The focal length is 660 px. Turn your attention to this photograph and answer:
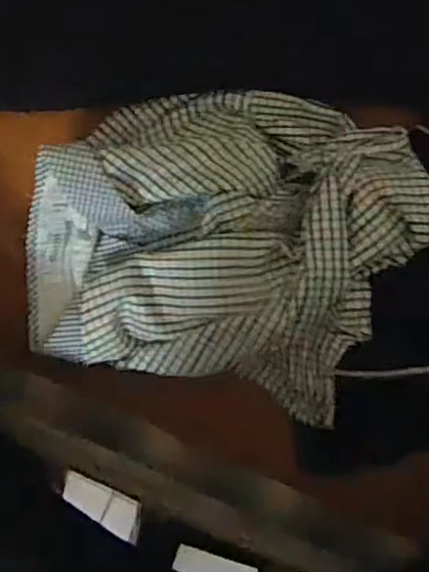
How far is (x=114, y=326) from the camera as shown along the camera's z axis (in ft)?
1.74

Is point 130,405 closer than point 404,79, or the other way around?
point 130,405

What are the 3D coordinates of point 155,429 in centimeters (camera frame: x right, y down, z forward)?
(-5.1, 12.0, 57.8)

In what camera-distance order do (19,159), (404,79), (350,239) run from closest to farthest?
1. (350,239)
2. (19,159)
3. (404,79)

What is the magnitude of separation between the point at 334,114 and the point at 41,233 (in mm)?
257

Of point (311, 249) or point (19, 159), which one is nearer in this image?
point (311, 249)

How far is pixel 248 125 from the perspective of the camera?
0.52 m

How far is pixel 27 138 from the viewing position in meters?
0.58

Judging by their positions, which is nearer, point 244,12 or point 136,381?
point 136,381

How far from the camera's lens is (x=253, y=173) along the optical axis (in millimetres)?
498

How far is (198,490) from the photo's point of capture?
1.911 feet

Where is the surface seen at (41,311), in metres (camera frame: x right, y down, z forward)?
(-0.141, 0.020, 0.537)

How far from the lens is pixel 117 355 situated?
53.9 cm

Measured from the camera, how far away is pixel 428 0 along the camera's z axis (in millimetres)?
617

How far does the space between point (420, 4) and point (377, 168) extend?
23.9 centimetres

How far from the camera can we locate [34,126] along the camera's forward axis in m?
0.58

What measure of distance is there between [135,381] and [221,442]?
0.295 ft

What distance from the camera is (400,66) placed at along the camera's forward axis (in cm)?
64.8

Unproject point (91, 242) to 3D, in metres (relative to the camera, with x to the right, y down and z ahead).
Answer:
(-0.101, -0.036, 0.537)

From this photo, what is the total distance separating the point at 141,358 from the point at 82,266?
0.09 metres

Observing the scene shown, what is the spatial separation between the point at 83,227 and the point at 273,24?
31.1 cm

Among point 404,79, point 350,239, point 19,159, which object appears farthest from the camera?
point 404,79

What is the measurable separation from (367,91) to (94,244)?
0.33 m
